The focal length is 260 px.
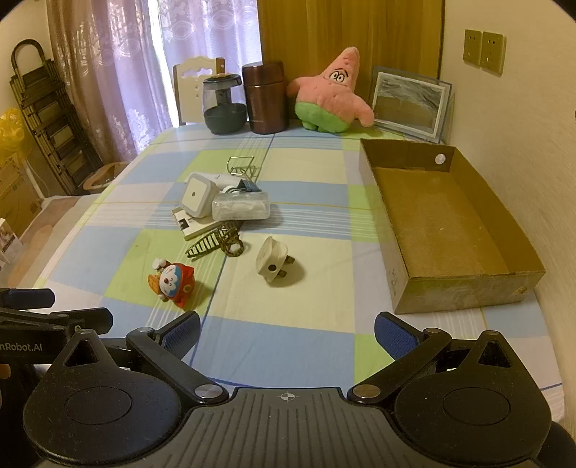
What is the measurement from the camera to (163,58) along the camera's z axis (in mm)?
1239

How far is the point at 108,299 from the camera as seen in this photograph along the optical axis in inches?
12.68

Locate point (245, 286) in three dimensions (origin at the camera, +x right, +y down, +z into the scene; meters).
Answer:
(-0.050, 0.047, 0.330)

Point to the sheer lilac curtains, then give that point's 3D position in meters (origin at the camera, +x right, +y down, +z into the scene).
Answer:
(173,54), at (-0.693, -1.193, 1.231)

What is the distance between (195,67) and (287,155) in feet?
3.452

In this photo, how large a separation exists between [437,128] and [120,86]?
1.910 metres

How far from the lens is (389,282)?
307mm

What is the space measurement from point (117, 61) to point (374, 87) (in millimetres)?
1716

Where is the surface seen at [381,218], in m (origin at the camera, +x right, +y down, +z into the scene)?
(0.124, -0.039, 0.334)

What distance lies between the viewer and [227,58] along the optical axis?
1.281 m

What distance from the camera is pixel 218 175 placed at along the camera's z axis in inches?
19.72

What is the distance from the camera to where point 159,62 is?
1.248 m

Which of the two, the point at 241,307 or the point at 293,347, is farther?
the point at 241,307

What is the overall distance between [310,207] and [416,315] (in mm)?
237

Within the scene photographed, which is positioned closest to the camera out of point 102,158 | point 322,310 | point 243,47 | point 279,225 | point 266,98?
point 322,310

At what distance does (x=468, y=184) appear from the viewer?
41.4cm

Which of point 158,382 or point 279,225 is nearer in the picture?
point 158,382

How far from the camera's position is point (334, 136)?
0.627m
